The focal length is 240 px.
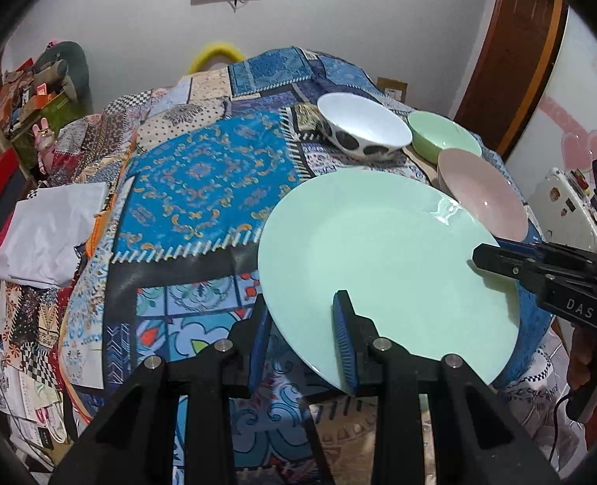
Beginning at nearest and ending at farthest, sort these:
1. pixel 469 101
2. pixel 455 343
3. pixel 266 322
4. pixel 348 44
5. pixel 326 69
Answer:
pixel 266 322, pixel 455 343, pixel 326 69, pixel 348 44, pixel 469 101

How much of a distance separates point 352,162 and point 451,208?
155 mm

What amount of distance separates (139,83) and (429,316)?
70.29 inches

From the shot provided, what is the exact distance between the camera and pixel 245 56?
115.1 cm

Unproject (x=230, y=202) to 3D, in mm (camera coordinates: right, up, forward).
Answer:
(-75, 44, 255)

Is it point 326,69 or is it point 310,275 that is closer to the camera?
point 310,275

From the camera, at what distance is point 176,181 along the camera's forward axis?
269 mm

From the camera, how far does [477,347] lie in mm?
113

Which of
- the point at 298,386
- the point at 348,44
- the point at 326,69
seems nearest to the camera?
the point at 298,386

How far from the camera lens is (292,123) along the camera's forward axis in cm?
32.7

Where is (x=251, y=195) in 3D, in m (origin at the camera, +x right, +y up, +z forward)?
(-0.052, 0.051, 0.259)

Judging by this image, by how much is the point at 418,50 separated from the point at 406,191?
78.66 inches

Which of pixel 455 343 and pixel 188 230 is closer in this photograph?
pixel 455 343

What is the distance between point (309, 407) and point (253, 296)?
10.1 centimetres

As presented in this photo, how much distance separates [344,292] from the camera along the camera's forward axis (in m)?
0.11

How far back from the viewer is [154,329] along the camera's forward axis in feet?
0.55

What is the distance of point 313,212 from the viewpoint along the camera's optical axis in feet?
0.54

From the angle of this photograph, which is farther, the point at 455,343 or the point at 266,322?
the point at 455,343

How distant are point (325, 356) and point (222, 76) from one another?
86.1cm

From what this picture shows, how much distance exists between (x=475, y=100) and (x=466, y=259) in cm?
236.3

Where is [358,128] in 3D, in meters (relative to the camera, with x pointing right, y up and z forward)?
(0.096, 0.183, 0.350)

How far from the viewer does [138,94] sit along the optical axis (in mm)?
662

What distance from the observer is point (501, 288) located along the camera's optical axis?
134mm
